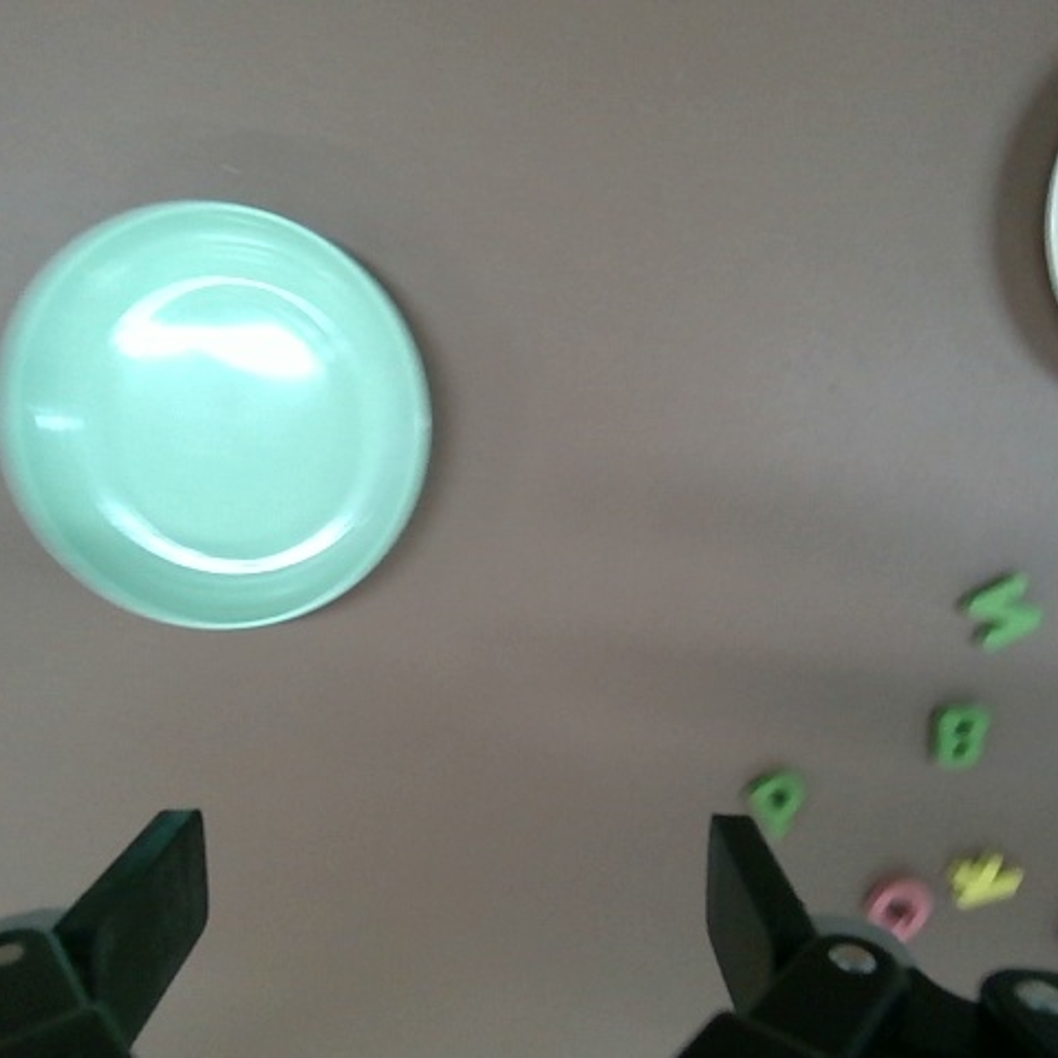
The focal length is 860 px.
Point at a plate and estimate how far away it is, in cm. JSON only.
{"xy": [210, 395], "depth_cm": 41.8}
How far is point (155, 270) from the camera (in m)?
0.40
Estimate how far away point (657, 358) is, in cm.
42.4
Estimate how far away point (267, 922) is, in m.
0.47
